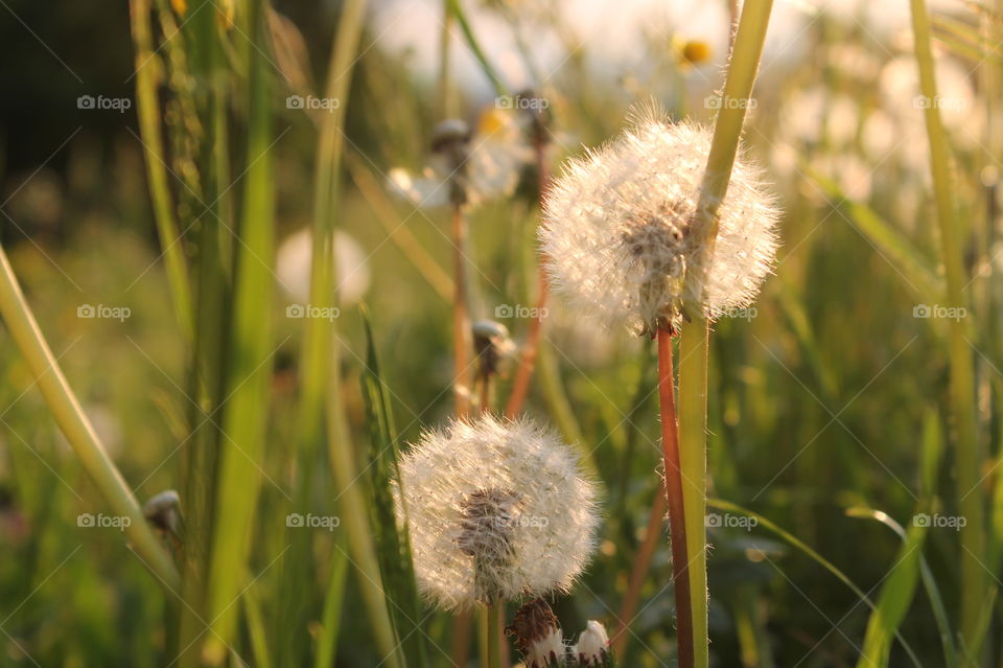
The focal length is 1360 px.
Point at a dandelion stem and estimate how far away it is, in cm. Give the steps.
Location: (461, 317)
Edges: (459, 204), (463, 415)
Size in the image = √((463 - 459)² + (415 - 204)²) = 211 px
Physical size ≈ 5.6 cm
Distance = focal length × physical size / size in the image = 1360 × 5.6 / 211 = 36.1 cm
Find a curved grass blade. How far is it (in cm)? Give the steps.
Location: (884, 238)
Edges: (802, 163), (941, 294)
Size in the image = √((941 - 802)² + (294 - 163)²) = 191 px
Physical size ≈ 5.1 cm
Distance = focal length × physical size / size in the image = 1360 × 5.1 / 191 = 36.3 cm
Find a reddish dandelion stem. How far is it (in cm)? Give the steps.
Location: (640, 571)
Edges: (615, 654), (663, 485)
Size in the image = √((663 - 615)² + (654 - 485)²) = 176 px
Physical size ≈ 4.2 cm
Distance = focal length × physical size / size in the image = 1360 × 4.2 / 176 = 32.5 cm
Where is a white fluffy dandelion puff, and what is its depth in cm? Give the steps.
Location: (655, 230)
Edges: (544, 224), (774, 234)
Size in the image = √((774 - 544)² + (234 - 224)²) = 230 px
Physical size ≈ 4.3 cm
Distance = focal length × physical size / size in the image = 1360 × 4.3 / 230 = 25.4 cm
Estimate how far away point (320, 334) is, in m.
0.255
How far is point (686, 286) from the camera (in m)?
0.247
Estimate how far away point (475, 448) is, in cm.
26.8
